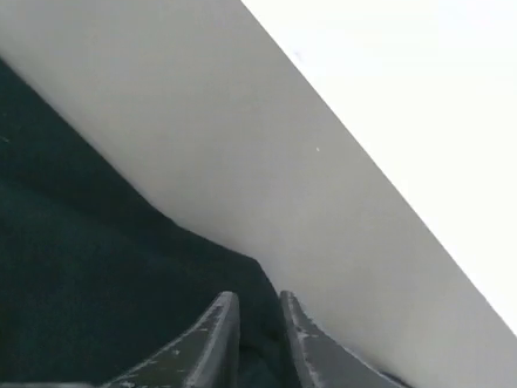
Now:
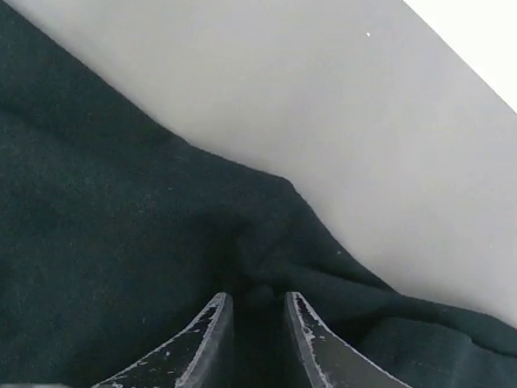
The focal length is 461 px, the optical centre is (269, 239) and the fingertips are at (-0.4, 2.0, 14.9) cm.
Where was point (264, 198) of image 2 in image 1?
[238, 272]
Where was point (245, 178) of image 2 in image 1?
[224, 256]
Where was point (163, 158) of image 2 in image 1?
[158, 235]
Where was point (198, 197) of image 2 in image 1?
[185, 271]
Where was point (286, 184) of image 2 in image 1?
[255, 263]
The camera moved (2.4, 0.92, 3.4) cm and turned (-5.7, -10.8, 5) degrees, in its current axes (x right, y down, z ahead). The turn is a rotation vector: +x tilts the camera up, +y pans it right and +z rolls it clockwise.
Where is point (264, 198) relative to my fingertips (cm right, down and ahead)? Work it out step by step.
Same point in image 1: (238, 272)
Lens distortion: small
With the camera's turn undone = (238, 272) rotated by (5.7, 10.8, -5) degrees = (326, 225)
Shift in x = 326 - 264 = 62 px
Pixels from centre = 326 - 269 = 57 px
Depth = (focal length × move right - pixels from centre × move ahead) / shift = (461 × 2.4 - 57 × 3.4) / 62 = (1106.4 - 193.8) / 62 = 912.6 / 62 = 14.7 cm
Right of the camera = (x - centre x) × depth / focal length = (264 - 269) × 14.7 / 461 = -0.2 cm
Down from the camera = (y - centre y) × depth / focal length = (198 - 239) × 14.7 / 461 = -1.3 cm
Offset = (right, down, depth) - fingertips = (-0.2, -1.3, 14.7) - (-0.4, 2.0, 14.9) = (0.2, -3.3, -0.2) cm
Between the fingers? no
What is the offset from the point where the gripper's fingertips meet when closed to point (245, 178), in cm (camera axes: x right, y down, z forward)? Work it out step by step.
Same point in image 1: (224, 256)
Lens distortion: small
With the camera's turn undone = (224, 256) rotated by (5.7, 10.8, -5) degrees = (311, 210)
Shift in x = 311 - 245 = 66 px
Pixels from centre = 311 - 269 = 42 px
Depth = (focal length × move right - pixels from centre × move ahead) / shift = (461 × 2.4 - 42 × 3.4) / 66 = (1106.4 - 142.8) / 66 = 963.6 / 66 = 14.6 cm
Right of the camera = (x - centre x) × depth / focal length = (245 - 269) × 14.6 / 461 = -0.8 cm
Down from the camera = (y - centre y) × depth / focal length = (178 - 239) × 14.6 / 461 = -1.9 cm
Offset = (right, down, depth) - fingertips = (-0.8, -1.9, 14.6) - (-0.4, 2.0, 14.9) = (-0.4, -3.9, -0.3) cm
Between the fingers? no
